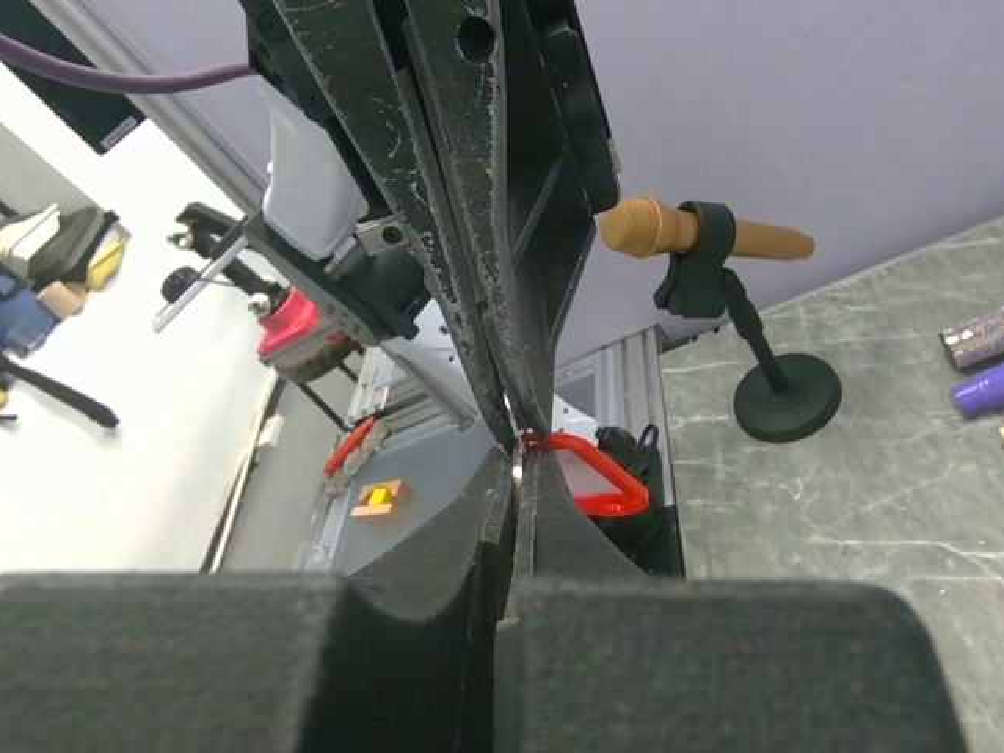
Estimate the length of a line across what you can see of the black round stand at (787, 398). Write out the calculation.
Actual size ≈ 10.6 cm
Edge pixels: (739, 423), (835, 375)
Size in the image = √((835 - 739)² + (423 - 375)²) = 107 px
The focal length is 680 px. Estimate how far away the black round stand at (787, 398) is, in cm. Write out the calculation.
Distance from the camera = focal length · actual size / size in the image = 680 · 10.6 / 107 = 67.4 cm
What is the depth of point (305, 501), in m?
2.534
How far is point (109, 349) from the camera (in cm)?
262.1
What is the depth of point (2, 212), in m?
2.765
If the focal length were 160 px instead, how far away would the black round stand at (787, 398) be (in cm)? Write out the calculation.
Distance from the camera = focal length · actual size / size in the image = 160 · 10.6 / 107 = 15.9 cm
